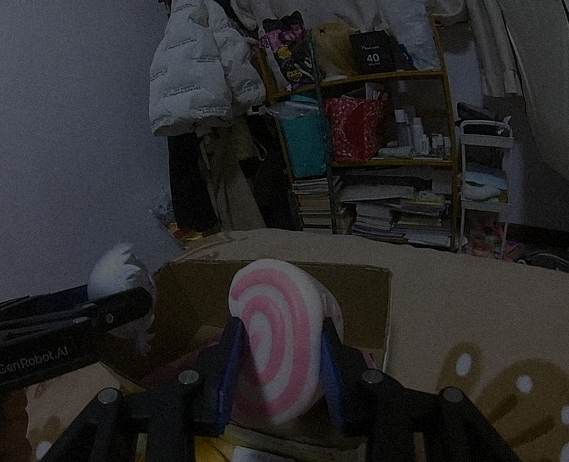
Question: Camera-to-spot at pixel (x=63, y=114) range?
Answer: 83.8 centimeters

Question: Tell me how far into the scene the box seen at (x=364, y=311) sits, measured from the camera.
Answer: 23.4 centimeters

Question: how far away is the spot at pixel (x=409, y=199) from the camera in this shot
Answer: 98.1 centimeters

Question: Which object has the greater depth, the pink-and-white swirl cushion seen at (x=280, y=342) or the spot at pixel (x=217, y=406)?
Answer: the pink-and-white swirl cushion seen at (x=280, y=342)

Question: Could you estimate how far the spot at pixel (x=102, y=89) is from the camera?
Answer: 96.7 centimeters

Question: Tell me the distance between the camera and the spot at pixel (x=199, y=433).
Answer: 5.6 centimeters

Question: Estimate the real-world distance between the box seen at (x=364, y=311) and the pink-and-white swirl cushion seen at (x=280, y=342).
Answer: 15.3 centimeters

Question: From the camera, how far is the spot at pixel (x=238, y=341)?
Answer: 9.7 centimeters

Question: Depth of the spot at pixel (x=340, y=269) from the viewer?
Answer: 22.2 centimeters

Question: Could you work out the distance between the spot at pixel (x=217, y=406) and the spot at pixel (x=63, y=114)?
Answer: 136.9 centimeters

